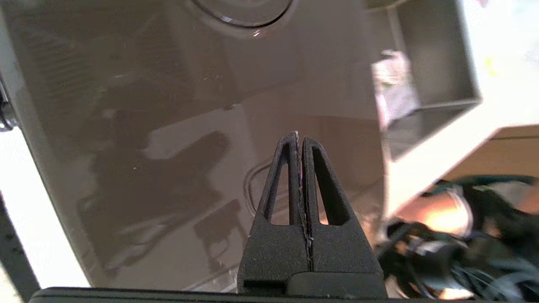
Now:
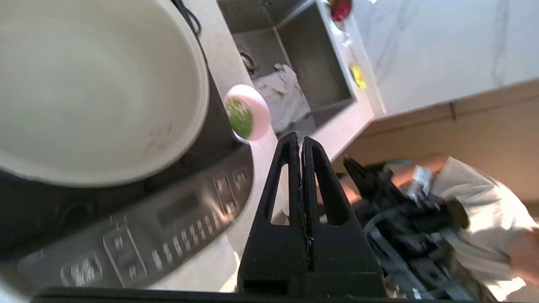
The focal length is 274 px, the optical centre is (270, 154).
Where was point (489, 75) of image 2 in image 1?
out of view
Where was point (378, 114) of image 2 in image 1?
[512, 121]
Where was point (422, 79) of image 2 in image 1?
out of view
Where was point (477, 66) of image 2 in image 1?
out of view
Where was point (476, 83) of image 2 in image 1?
out of view
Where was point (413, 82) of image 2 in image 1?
out of view
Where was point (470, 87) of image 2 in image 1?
out of view
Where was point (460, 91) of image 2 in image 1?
out of view
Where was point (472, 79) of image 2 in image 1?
out of view
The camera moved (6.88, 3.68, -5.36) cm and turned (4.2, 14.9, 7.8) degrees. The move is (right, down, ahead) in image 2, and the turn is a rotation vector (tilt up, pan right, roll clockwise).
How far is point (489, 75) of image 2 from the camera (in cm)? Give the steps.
Same point in image 1: out of view, so can't triangulate
Depth ≈ 86.0 cm
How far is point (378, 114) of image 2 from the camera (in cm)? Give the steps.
Same point in image 1: (512, 121)
Lens distortion: small
Without the rotation = (512, 121) rotated by (-4.2, -14.9, -7.8) degrees = (402, 122)
Disparity in x = 402 − 378 = 24 px
Pixels from centre = 402 − 270 = 132 px
Depth = (focal length × move right − pixels from centre × move ahead) / disparity = (274 × 6.88 − 132 × (-5.36)) / 24 = (1885.12 − (-707.52)) / 24 = 2592.64 / 24 = 108.0 cm
